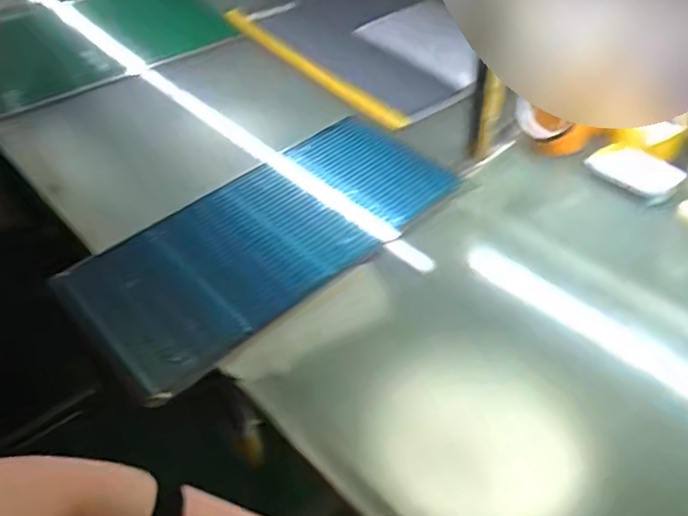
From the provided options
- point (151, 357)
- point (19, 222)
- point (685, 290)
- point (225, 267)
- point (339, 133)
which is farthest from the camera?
point (19, 222)

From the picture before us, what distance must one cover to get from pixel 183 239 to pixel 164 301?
92mm

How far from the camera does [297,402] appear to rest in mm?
675

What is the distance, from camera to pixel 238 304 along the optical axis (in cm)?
72.3

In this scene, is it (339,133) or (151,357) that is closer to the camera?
(151,357)

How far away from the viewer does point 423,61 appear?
1514mm

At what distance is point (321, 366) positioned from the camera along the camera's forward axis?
2.257 ft

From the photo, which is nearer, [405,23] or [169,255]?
[169,255]

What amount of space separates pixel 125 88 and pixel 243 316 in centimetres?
69.3

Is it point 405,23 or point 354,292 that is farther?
point 405,23

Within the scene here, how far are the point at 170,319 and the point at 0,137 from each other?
1.897 ft

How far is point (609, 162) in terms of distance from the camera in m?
0.840

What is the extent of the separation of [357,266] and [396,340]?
0.109 metres

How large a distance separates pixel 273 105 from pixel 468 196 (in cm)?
78.7

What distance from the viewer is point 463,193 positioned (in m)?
0.853

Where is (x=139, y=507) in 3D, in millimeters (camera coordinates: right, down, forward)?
(-125, 153, 362)

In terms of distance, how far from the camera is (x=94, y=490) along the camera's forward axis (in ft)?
1.155

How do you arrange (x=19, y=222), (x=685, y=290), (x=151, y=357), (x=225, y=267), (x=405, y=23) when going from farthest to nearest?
(x=405, y=23)
(x=19, y=222)
(x=685, y=290)
(x=225, y=267)
(x=151, y=357)

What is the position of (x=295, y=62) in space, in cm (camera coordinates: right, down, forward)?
(-11.1, -44.8, 135.7)

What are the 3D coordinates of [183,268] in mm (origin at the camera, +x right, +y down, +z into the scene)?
(-210, 14, 775)

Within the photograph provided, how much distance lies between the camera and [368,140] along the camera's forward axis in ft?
3.310

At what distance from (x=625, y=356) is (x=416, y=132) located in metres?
0.481

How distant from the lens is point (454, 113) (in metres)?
1.010
